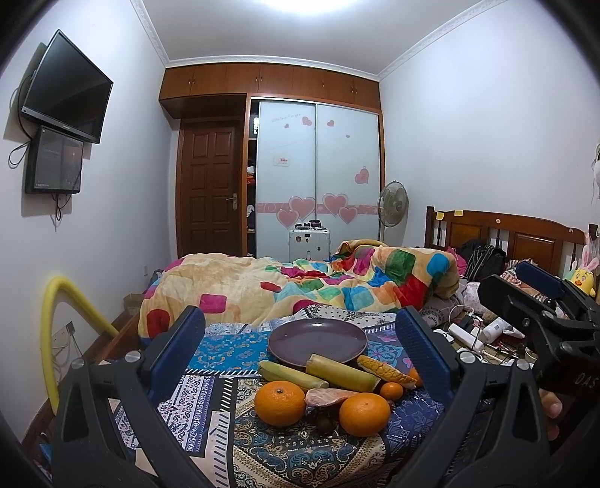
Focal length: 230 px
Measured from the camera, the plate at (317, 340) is 447 mm away.
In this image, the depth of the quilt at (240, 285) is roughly 827 mm.
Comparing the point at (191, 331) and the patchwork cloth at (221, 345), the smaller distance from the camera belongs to the point at (191, 331).
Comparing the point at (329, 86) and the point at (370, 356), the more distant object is the point at (329, 86).
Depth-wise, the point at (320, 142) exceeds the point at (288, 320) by 1622 mm.
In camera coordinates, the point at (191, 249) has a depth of 2674 mm.
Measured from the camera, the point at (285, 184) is 2258 mm away.
